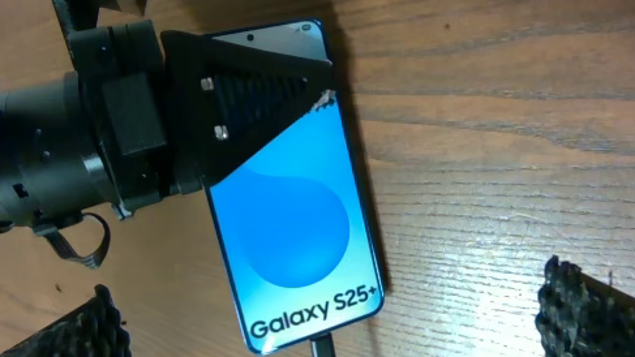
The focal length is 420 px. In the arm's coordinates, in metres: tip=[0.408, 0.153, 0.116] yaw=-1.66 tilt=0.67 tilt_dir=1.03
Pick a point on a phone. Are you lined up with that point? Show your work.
Phone: pixel (287, 203)
Going straight down, the gripper lands at: (474, 207)
Offset right in the picture ≈ -0.078 m
Offset up in the picture ≈ -0.002 m
Picture right, in the arm's axes = (cos(yaw), sin(yaw)) = (cos(-1.66), sin(-1.66)) = (-0.089, -0.996)
Picture up, in the arm's axes = (-sin(yaw), cos(yaw)) = (0.996, -0.089)
Move = offset right × picture right + offset up × picture up = -0.078 × (-0.089, -0.996) + (-0.002) × (0.996, -0.089) = (0.005, 0.078) m
Goal = tip + move = (0.408, 0.153) + (0.005, 0.078) = (0.413, 0.231) m
Distance to move = √(0.005² + 0.078²) = 0.078 m
Lined up (within 0.02 m)? 0.078 ≥ 0.02, so no
